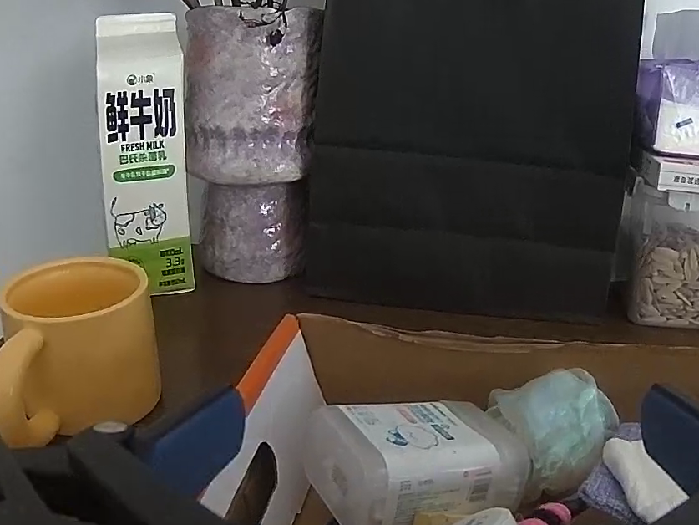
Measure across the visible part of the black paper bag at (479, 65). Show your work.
Physical size ~ 24.6 cm
Endpoints: (322, 51), (635, 79)
Size in the image = sqrt((635 - 322)**2 + (79 - 51)**2) = 314 px
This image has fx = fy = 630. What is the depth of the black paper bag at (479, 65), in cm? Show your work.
Depth = focal length * physical size / size in the image = 630 * 24.6 / 314 = 49.4 cm
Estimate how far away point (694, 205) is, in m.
0.463
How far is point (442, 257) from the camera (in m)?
0.512
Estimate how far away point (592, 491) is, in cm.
21.6
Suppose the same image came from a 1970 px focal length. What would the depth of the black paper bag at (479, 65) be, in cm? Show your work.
Depth = focal length * physical size / size in the image = 1970 * 24.6 / 314 = 154.3 cm
